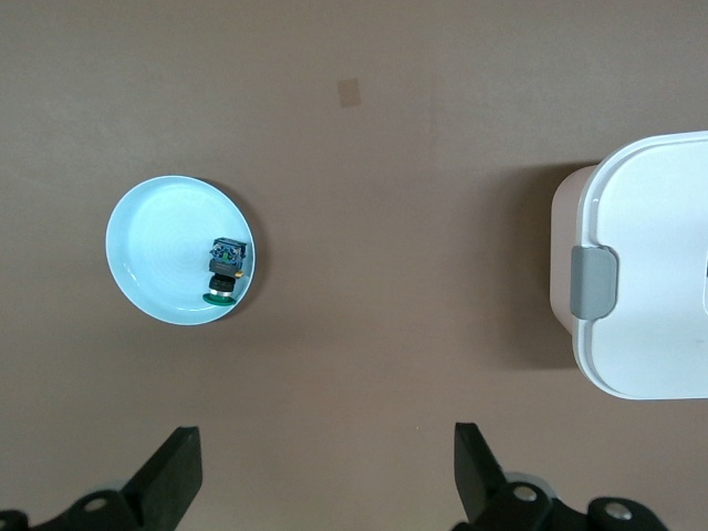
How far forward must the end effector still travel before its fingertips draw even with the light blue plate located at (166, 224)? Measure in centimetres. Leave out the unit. 37.2
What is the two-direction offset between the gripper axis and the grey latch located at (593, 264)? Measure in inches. right 8.2, then up 1.9
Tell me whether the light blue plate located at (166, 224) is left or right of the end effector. left
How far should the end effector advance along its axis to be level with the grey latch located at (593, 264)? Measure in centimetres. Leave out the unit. 20.1
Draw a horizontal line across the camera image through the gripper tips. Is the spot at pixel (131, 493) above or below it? below
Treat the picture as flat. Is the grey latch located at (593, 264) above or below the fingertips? above
